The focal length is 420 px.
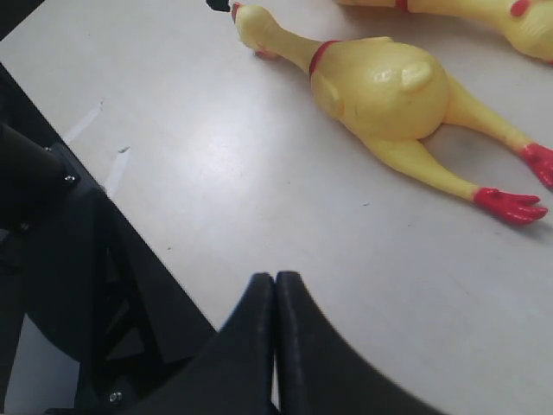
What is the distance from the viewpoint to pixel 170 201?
0.457m

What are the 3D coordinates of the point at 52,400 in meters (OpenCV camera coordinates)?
(-0.181, 0.171, 0.348)

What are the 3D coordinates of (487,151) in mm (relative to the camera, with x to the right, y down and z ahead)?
(173, -31, 349)

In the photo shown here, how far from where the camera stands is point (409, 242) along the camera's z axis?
1.110ft

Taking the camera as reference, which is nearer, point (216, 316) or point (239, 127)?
point (216, 316)

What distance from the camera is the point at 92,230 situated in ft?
1.527

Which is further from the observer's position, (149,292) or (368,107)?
(149,292)

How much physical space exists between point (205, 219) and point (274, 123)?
125mm

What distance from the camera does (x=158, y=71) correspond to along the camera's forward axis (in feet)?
1.892

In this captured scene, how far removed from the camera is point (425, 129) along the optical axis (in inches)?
13.64

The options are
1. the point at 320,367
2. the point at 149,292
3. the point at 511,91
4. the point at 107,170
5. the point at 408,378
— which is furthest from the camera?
the point at 107,170

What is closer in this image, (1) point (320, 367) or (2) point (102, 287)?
(1) point (320, 367)

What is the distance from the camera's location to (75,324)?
42.3cm

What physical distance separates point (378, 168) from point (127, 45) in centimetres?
44.8

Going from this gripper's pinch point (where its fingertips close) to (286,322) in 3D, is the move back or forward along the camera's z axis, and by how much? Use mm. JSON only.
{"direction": "back", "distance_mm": 31}

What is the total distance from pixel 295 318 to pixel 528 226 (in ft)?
0.937

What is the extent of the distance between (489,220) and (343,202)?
11.5 centimetres

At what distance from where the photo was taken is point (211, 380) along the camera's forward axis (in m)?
0.068

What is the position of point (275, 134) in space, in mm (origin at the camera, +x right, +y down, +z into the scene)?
(0, -58, 445)

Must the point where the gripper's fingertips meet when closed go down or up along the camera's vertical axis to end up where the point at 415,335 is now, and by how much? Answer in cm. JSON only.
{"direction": "down", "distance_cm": 7.3}

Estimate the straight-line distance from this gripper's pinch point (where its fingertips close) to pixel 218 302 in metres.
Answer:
0.272

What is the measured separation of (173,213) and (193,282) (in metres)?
0.084

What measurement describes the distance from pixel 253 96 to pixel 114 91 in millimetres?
228

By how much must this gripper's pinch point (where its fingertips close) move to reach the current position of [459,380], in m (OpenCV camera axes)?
(0.122, 0.094, 0.163)

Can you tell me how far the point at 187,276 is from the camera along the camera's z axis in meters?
0.404

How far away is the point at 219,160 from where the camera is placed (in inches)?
18.01

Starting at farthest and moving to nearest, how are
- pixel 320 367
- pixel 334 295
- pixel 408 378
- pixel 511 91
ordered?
pixel 511 91 > pixel 334 295 > pixel 408 378 > pixel 320 367
